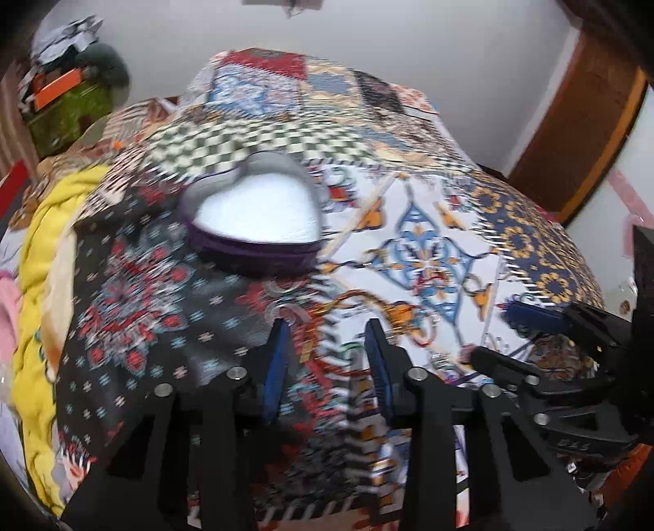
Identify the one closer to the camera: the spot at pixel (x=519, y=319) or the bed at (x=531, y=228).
The spot at pixel (x=519, y=319)

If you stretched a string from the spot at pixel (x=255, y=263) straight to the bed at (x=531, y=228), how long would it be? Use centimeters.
~30.2 centimeters

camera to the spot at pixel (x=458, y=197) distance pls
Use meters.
~0.254 meters

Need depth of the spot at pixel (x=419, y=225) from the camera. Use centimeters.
~21.9 centimeters

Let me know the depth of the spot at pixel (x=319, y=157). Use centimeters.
~22.1 centimeters

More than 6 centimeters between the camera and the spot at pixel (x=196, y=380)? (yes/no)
Yes

